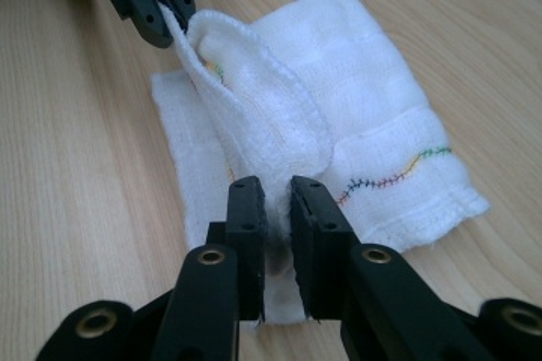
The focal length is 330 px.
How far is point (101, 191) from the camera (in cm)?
15.6
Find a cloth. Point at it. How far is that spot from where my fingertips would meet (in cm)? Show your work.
Where the fingertips would meet: pixel (273, 199), depth ~ 11.2 cm
Cloth: pixel (294, 100), depth ~ 11.3 cm
Forward = object depth - fingertip depth = 11.3 - 11.2 = 0.1 cm
Right of the fingertips ~ 0.7 cm
Down from the fingertips ~ -3.4 cm
Straight-line distance = sqrt(forward**2 + right**2 + down**2) = sqrt(0.1**2 + 0.7**2 + (-3.4)**2) = 3.5 cm
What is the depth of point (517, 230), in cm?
15.6
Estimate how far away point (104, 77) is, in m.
0.194
